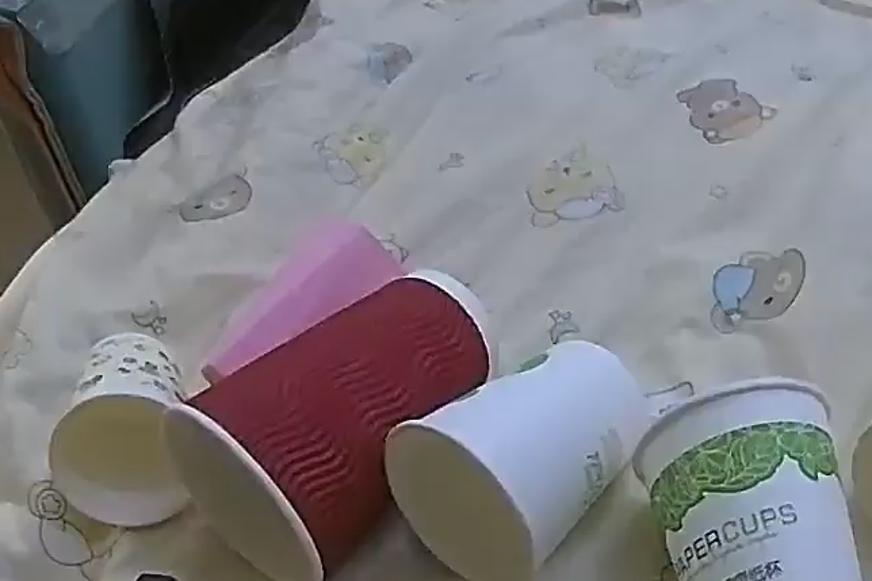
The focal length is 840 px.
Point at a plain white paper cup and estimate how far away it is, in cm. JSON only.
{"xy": [519, 465], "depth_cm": 26.2}
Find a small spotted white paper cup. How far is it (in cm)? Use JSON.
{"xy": [119, 428], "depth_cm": 31.7}
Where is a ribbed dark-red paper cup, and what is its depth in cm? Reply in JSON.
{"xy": [336, 431], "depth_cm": 29.2}
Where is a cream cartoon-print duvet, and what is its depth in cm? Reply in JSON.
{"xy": [849, 149], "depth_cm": 45.4}
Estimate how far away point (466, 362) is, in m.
0.344
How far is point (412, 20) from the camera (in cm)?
68.1
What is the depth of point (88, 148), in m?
0.572
